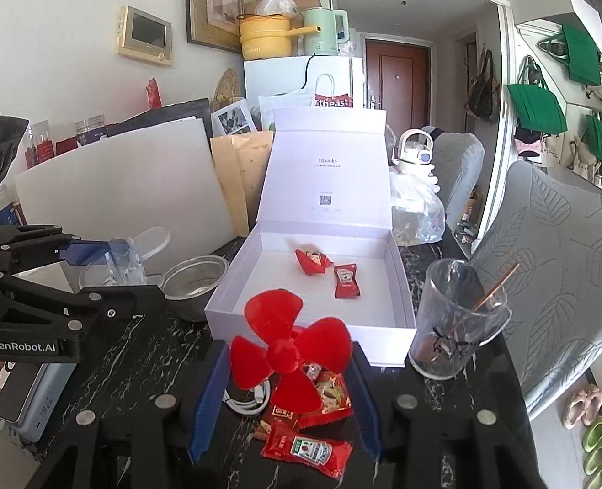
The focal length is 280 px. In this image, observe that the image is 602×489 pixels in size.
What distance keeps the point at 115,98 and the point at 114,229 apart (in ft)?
1.381

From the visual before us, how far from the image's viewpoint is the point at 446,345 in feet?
0.737

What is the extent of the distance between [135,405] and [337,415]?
0.687 feet

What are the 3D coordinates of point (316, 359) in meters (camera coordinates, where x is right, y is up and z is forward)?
(0.007, -0.045, 0.104)

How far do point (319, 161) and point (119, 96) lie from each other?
1.727 feet

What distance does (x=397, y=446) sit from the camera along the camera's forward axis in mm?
57

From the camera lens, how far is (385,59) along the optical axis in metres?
3.214

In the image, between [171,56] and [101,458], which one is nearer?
[101,458]

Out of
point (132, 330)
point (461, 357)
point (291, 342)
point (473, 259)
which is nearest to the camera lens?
point (291, 342)

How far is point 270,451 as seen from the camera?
19.2cm

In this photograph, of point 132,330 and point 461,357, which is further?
point 132,330

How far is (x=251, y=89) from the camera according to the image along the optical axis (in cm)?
110.2

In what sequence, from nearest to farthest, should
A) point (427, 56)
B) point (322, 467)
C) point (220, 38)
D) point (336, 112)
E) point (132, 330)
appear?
point (322, 467) → point (132, 330) → point (336, 112) → point (220, 38) → point (427, 56)

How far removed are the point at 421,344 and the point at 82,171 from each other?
45.5cm

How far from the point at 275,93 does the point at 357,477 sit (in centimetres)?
126.2

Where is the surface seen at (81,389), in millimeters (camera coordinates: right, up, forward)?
(-263, -167, 225)

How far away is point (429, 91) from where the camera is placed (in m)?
3.232

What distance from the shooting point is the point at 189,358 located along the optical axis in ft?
0.947

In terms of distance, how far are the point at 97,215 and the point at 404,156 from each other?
639 millimetres

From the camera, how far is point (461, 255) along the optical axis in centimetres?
48.5

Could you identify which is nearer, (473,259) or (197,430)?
(197,430)

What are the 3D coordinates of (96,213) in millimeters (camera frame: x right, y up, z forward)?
(-278, 51, 310)

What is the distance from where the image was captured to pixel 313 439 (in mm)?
195
